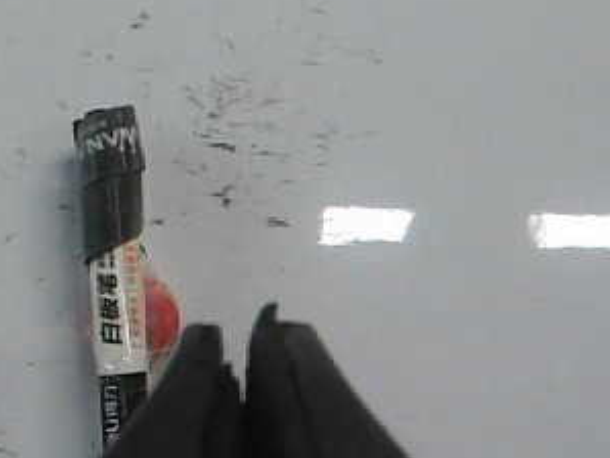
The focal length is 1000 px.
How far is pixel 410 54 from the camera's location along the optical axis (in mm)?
333

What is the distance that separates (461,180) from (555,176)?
31 millimetres

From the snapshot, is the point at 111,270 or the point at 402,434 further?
the point at 402,434

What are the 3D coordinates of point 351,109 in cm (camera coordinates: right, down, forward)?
(1.5, -4.0, 33.1)

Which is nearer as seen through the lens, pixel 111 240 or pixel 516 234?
pixel 111 240

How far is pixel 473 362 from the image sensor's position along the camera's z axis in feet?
1.073

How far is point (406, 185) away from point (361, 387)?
0.220 ft

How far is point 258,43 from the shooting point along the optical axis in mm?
332

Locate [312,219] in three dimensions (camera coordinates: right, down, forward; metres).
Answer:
(0.002, -0.003, 0.329)

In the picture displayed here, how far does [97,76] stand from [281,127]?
0.064m

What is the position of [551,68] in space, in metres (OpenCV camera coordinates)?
(0.081, -0.053, 0.334)

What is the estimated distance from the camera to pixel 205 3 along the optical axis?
33.2cm

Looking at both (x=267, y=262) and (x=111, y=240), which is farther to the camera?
(x=267, y=262)

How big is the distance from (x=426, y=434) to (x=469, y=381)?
22 mm

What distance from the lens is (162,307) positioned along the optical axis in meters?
0.316

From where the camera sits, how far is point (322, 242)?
0.328m

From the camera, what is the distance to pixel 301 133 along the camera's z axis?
33.0 centimetres

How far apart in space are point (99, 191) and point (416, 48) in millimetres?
116

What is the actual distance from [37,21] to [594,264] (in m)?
0.200

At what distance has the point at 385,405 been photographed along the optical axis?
1.069ft

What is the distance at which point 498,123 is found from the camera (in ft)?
1.092
